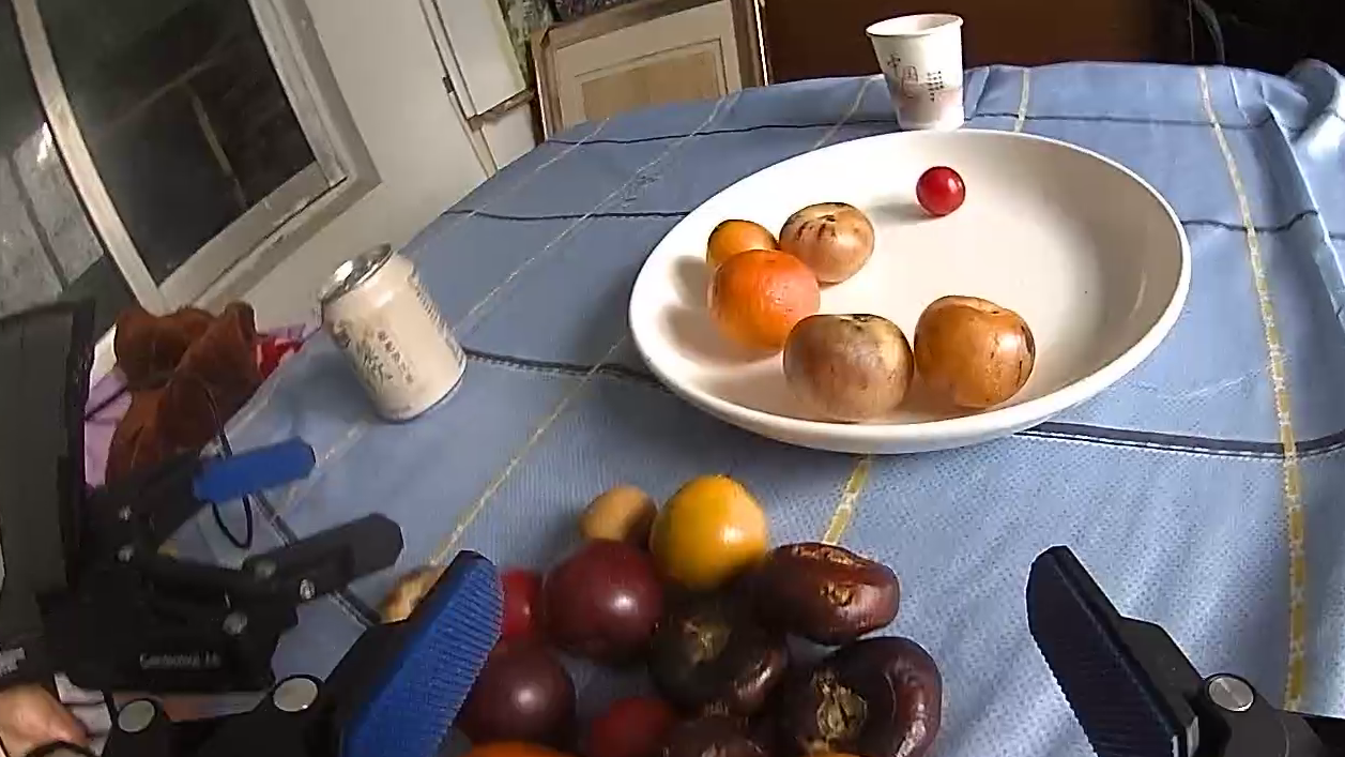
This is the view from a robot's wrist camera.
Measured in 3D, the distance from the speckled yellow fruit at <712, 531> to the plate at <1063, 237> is 9.1 inches.
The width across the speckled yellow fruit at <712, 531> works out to 1.4 inches.
